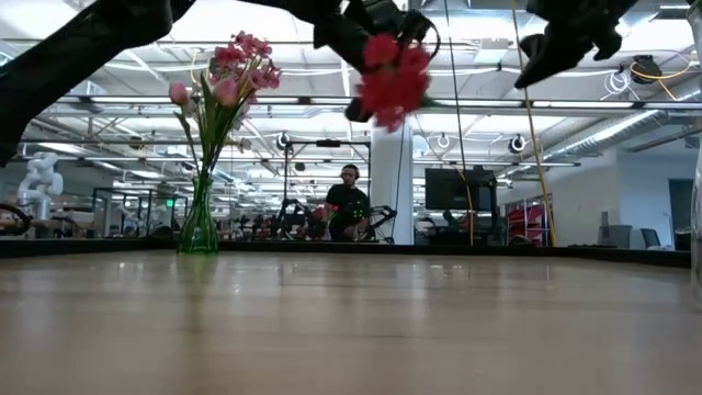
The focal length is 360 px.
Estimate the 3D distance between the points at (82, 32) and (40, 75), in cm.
7.0
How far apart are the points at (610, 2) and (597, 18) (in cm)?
8.9
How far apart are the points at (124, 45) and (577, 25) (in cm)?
57.5
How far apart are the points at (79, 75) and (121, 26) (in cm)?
7.9
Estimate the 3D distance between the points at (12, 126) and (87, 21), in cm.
14.9
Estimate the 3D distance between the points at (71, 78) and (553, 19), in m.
0.648
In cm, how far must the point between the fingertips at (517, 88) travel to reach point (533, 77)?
2.6
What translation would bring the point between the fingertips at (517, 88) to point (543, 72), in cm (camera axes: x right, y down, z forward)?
2.9, -1.6, -2.0
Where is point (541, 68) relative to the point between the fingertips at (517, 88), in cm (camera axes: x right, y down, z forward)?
2.6, -2.2, -2.1
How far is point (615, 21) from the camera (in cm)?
49.1
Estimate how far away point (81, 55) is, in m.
0.422
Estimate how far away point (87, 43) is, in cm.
42.5
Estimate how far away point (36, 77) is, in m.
0.404
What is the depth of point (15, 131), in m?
0.418
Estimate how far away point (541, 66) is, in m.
0.518
